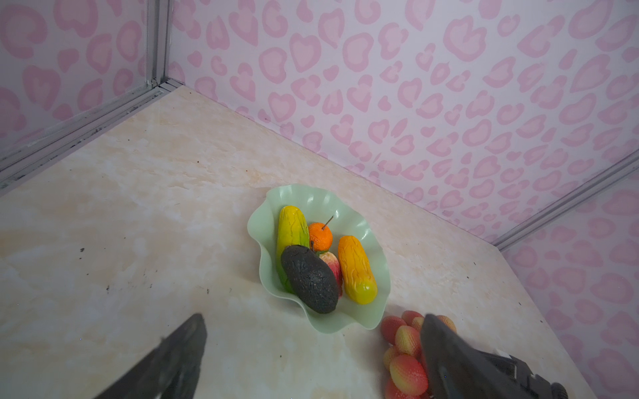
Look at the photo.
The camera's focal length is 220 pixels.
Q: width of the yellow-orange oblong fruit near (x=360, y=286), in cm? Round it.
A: 4 cm.
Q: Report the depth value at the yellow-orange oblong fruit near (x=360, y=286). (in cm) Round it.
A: 30 cm.
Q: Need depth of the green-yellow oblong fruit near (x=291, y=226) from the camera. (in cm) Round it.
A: 34 cm.
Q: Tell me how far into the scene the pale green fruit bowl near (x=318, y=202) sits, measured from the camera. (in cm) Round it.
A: 41 cm.
